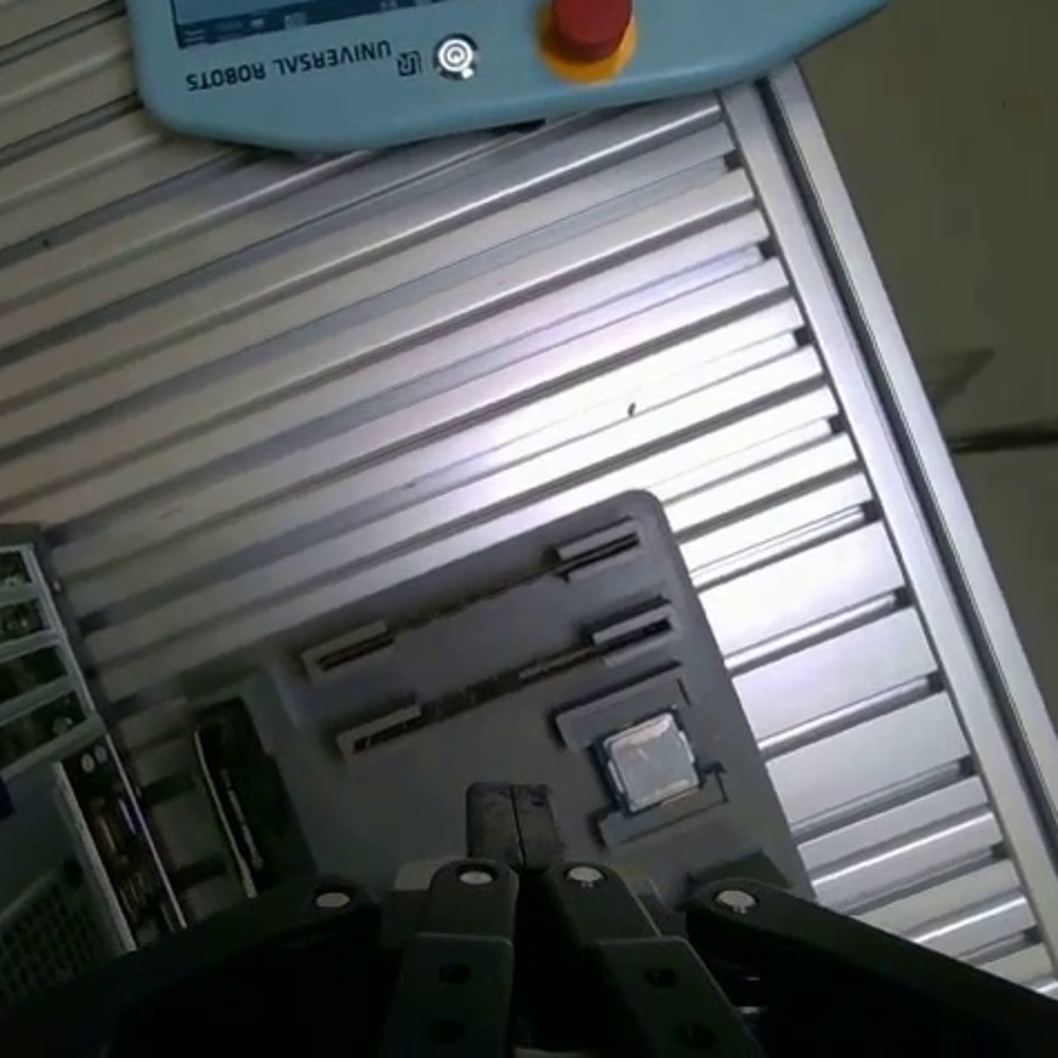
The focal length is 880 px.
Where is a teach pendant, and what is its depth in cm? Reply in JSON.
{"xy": [484, 45], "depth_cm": 32.5}
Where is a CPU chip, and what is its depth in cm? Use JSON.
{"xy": [644, 758], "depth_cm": 35.6}
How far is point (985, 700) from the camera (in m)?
0.371
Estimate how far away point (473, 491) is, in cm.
37.1
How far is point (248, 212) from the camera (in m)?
0.369
